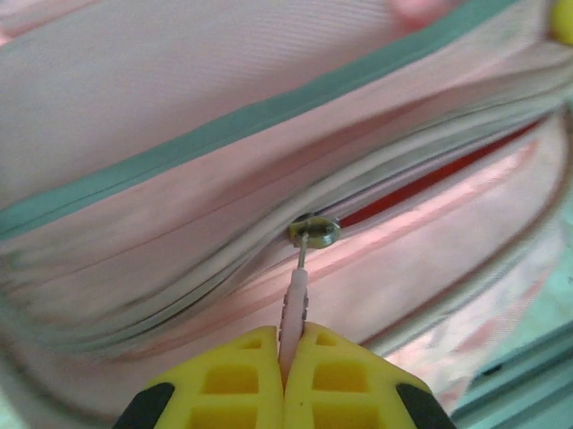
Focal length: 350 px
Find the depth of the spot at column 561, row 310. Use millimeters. 306 mm
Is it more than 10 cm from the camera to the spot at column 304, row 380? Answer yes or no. no
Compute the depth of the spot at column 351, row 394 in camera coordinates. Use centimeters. 6.1 cm
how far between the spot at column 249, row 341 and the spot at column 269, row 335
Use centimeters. 0.6 cm
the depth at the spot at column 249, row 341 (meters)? 0.082 m
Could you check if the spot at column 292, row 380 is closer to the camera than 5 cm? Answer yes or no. no
